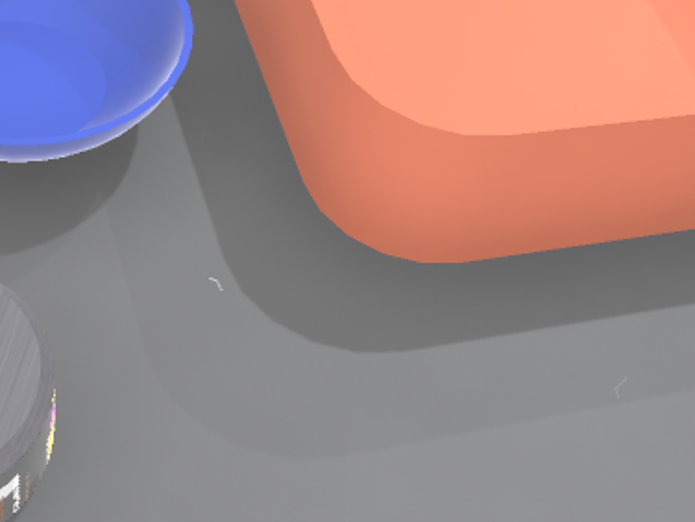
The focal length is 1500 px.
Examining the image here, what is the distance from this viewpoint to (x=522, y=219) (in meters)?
0.509

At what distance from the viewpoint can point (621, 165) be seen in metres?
0.502

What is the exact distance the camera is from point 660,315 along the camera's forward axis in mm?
518

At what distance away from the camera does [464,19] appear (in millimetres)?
596

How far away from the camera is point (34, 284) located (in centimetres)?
48.2

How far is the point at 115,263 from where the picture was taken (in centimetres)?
49.3

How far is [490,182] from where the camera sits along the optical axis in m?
0.487

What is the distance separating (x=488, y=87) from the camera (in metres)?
0.573

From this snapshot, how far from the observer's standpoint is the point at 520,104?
1.870ft
